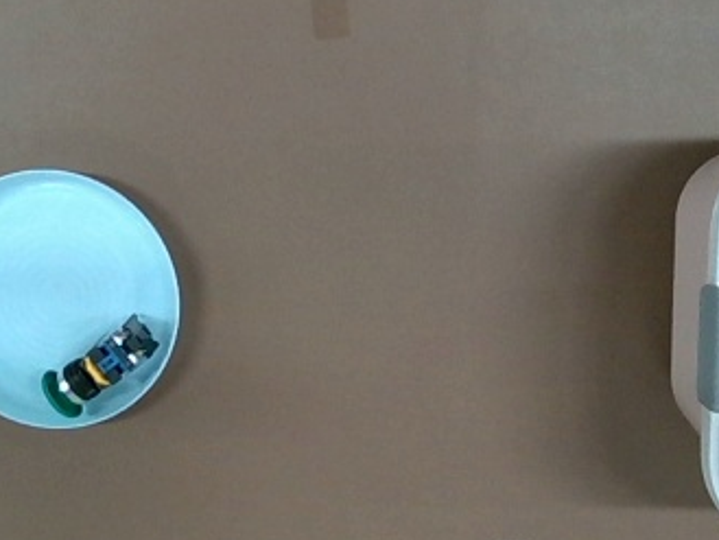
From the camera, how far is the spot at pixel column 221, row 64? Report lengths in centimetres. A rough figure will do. about 57 centimetres
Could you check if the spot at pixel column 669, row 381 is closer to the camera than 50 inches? yes
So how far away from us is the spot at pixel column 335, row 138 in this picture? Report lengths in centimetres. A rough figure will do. about 58 centimetres
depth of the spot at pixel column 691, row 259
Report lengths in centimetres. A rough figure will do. about 51 centimetres
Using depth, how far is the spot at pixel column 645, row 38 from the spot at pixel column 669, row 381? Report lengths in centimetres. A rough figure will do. about 23 centimetres
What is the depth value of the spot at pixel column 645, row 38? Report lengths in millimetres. about 565 millimetres
